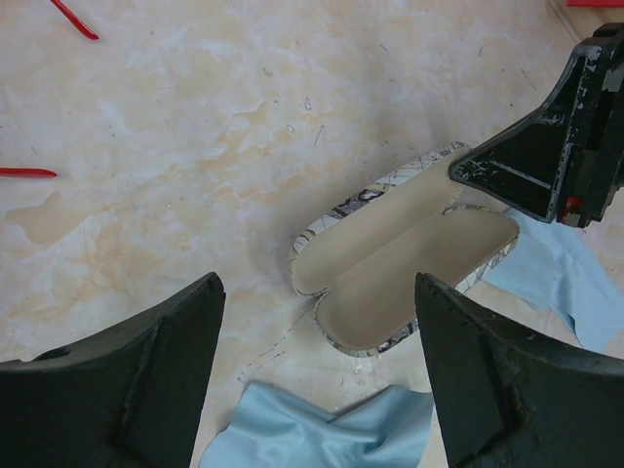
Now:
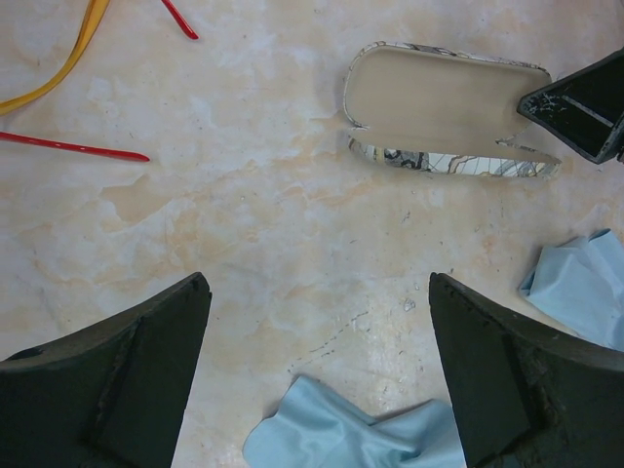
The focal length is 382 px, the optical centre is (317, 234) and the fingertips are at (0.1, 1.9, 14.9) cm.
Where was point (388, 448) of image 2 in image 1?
[350, 441]
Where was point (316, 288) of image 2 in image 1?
[258, 289]
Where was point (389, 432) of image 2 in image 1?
[350, 426]
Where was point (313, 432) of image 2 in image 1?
[271, 438]
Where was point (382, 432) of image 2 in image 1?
[342, 427]
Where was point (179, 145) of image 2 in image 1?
[91, 156]
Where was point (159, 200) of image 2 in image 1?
[74, 217]
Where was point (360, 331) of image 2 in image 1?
[309, 327]
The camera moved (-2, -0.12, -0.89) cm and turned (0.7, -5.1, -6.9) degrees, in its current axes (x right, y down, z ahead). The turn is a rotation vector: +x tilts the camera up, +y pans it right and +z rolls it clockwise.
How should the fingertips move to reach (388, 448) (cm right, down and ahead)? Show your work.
In image 1: (350, 441)
Lens distortion: small
Corrected for the turn = (350, 441) rotated by (-0.7, 5.1, 6.9) degrees = (359, 454)
Disparity in x = 359 - 388 = -29 px
Pixels from centre = 359 - 317 = 42 px
Depth = (focal length × move right - pixels from centre × move ahead) / disparity = (382 × (-2) - 42 × (-0.89)) / (-29) = (-764 - (-37.38)) / (-29) = -726.62 / (-29) = 25.1 cm
Right of the camera ≈ 4.8 cm
Down from the camera ≈ 14.2 cm
Offset = (right, down, depth) - fingertips = (4.8, 14.2, 25.1) - (0.1, 1.9, 14.9) = (4.7, 12.3, 10.2) cm
Between the fingers? no
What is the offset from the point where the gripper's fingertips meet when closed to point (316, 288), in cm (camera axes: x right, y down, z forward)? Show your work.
In image 1: (258, 289)
Lens distortion: small
Corrected for the turn = (258, 289) rotated by (-0.7, 5.1, 6.9) degrees = (286, 288)
Disparity in x = 286 - 316 = -30 px
Pixels from centre = 286 - 317 = -31 px
Depth = (focal length × move right - pixels from centre × move ahead) / disparity = (382 × (-2) - (-31) × (-0.89)) / (-30) = (-764 - 27.59) / (-30) = -791.59 / (-30) = 26.4 cm
Right of the camera = (x - centre x) × depth / focal length = (316 - 317) × 26.4 / 382 = -0.1 cm
Down from the camera = (y - centre y) × depth / focal length = (288 - 234) × 26.4 / 382 = 3.7 cm
Offset = (right, down, depth) - fingertips = (-0.1, 3.7, 26.4) - (0.1, 1.9, 14.9) = (-0.2, 1.8, 11.5) cm
Between the fingers? no
